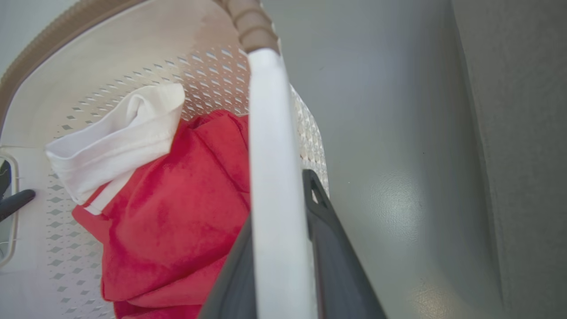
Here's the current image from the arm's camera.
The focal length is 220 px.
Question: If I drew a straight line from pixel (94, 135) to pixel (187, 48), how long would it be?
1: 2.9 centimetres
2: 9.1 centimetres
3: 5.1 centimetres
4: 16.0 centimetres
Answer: 2

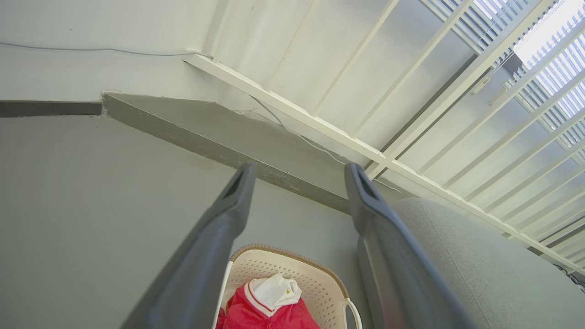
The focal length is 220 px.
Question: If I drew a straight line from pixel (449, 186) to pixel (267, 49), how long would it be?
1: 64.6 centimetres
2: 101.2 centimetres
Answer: 2

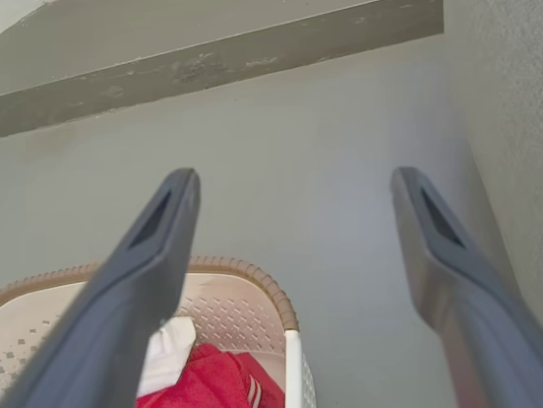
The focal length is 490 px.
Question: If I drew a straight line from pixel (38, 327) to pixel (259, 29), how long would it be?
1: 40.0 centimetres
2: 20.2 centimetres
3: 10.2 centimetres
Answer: 1

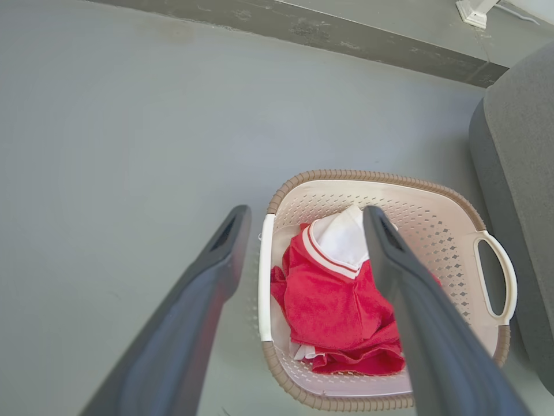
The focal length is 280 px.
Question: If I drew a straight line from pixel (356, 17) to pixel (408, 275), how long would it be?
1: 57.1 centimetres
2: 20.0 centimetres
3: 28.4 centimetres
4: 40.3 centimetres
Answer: 1

